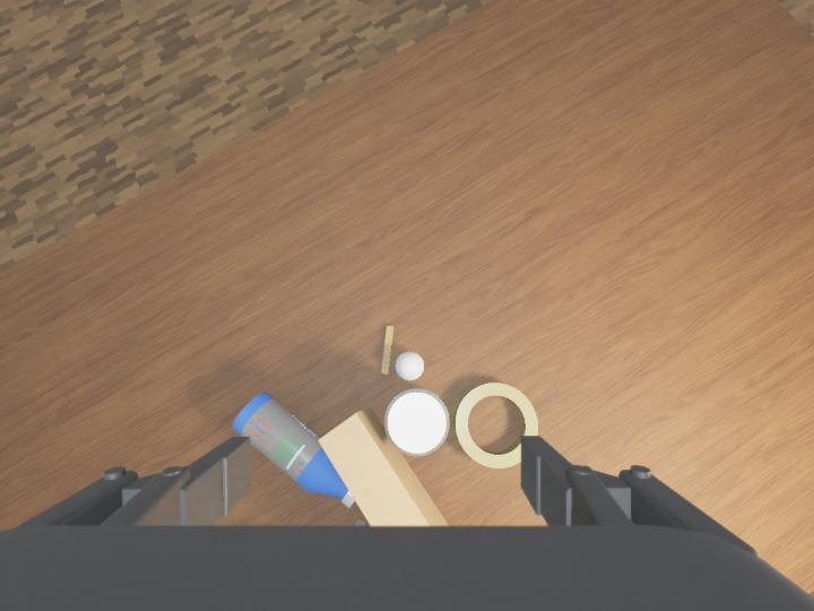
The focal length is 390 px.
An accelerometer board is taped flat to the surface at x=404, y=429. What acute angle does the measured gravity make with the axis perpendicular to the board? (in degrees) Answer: 0 deg
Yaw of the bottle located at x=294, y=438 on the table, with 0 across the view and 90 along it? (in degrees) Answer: 36 deg
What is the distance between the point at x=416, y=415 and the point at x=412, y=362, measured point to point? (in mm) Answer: 95 millimeters
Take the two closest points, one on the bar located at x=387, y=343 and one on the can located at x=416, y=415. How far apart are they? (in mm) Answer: 33 millimeters
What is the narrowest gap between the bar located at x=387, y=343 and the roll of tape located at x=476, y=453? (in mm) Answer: 106 millimeters
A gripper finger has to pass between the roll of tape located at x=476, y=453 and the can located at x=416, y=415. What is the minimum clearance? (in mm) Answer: 14 millimeters
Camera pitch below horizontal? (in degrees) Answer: 78 deg
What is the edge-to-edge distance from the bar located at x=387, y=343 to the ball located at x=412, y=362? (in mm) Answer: 13 millimeters
